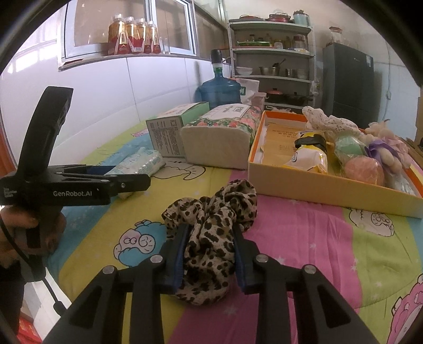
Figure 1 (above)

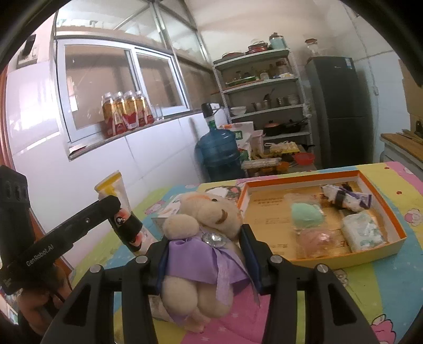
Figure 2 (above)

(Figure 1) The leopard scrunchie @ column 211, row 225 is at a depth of 10.2 cm.
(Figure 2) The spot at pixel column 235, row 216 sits 11.0 cm from the camera.
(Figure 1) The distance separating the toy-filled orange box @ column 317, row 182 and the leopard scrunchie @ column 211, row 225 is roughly 10.2 cm.
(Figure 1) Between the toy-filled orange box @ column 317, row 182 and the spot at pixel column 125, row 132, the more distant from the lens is the spot at pixel column 125, row 132.
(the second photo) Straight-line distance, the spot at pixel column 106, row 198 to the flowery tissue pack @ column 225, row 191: 24.1 cm.
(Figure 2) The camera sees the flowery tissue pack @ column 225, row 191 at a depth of 33.5 cm.
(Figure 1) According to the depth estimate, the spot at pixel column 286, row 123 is 29.7 cm from the camera.
